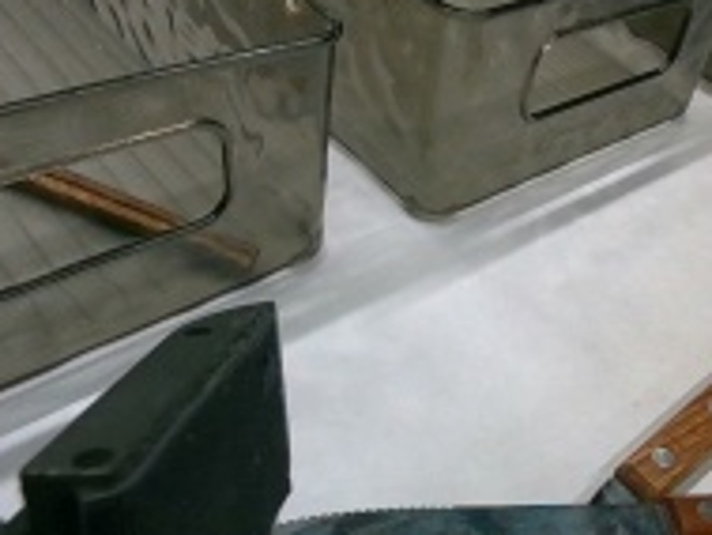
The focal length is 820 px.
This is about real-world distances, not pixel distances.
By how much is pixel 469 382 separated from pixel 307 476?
5.2 cm

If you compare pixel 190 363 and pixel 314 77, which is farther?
pixel 314 77

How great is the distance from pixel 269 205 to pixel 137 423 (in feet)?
0.518

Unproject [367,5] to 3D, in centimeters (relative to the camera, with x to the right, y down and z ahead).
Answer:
(0.5, -7.8, 25.0)

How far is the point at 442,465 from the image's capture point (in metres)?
0.207

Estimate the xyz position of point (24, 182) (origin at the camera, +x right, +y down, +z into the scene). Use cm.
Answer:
(-9.5, -2.5, 26.5)

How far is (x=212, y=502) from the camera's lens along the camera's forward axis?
0.271 ft

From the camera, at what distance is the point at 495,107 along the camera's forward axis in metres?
0.252

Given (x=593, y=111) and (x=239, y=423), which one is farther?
(x=593, y=111)

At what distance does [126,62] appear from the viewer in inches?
12.73

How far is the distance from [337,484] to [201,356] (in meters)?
0.121

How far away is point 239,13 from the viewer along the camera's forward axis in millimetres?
248

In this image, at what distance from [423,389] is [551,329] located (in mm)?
47

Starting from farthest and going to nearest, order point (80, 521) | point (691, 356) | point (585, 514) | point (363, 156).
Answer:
1. point (363, 156)
2. point (691, 356)
3. point (585, 514)
4. point (80, 521)

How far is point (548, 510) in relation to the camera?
188 millimetres

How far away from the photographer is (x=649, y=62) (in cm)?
30.5

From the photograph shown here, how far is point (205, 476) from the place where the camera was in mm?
81

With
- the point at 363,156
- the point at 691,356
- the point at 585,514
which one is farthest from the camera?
the point at 363,156

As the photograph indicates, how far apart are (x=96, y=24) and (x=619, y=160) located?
0.208 m

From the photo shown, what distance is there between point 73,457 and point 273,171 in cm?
15.7

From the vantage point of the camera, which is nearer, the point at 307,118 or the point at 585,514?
the point at 585,514

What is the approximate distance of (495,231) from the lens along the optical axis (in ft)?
0.898

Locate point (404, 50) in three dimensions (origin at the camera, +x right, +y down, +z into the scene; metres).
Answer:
(0.015, -0.063, 0.243)
